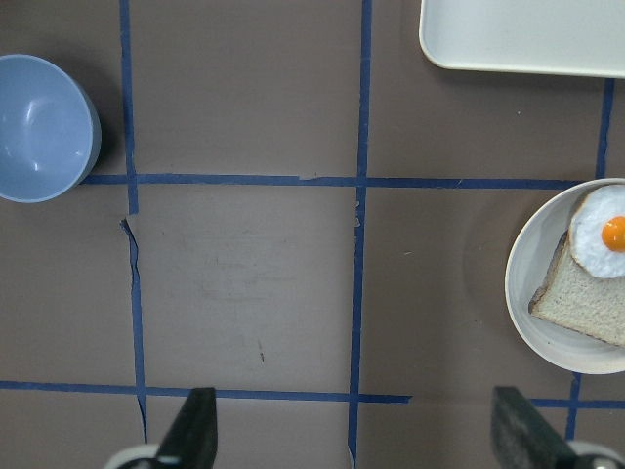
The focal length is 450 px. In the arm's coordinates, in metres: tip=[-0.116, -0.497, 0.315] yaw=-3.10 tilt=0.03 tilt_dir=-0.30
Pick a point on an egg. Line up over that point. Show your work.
Egg: pixel (598, 224)
Where the gripper would land: (338, 259)
Gap right in the picture ≈ 0.253 m
Gap up in the picture ≈ 0.035 m
Picture right, in the arm's axes = (cos(yaw), sin(yaw)) = (cos(-3.10), sin(-3.10)) = (-0.999, -0.042)
Picture up, in the arm's axes = (-sin(yaw), cos(yaw)) = (0.042, -0.999)
Move = gap right × picture right + gap up × picture up = 0.253 × (-0.999, -0.042) + 0.035 × (0.042, -0.999) = (-0.251, -0.046) m
New position = tip + move = (-0.116, -0.497) + (-0.251, -0.046) = (-0.367, -0.543) m
Length of the move = √((-0.251)² + (-0.046)²) = 0.255 m
Lined up before the move (within 0.02 m)? 0.255 ≥ 0.02, so no
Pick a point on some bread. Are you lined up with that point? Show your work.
Bread: pixel (573, 300)
Where the gripper would land: (338, 259)
Gap right in the picture ≈ 0.238 m
Gap up in the picture ≈ -0.044 m
Picture right, in the arm's axes = (cos(yaw), sin(yaw)) = (cos(-3.10), sin(-3.10)) = (-0.999, -0.042)
Picture up, in the arm's axes = (-sin(yaw), cos(yaw)) = (0.042, -0.999)
Move = gap right × picture right + gap up × picture up = 0.238 × (-0.999, -0.042) + (-0.044) × (0.042, -0.999) = (-0.240, 0.034) m
New position = tip + move = (-0.116, -0.497) + (-0.240, 0.034) = (-0.356, -0.463) m
Length of the move = √((-0.240)² + 0.034²) = 0.242 m
Lined up (within 0.02 m)? 0.242 ≥ 0.02, so no
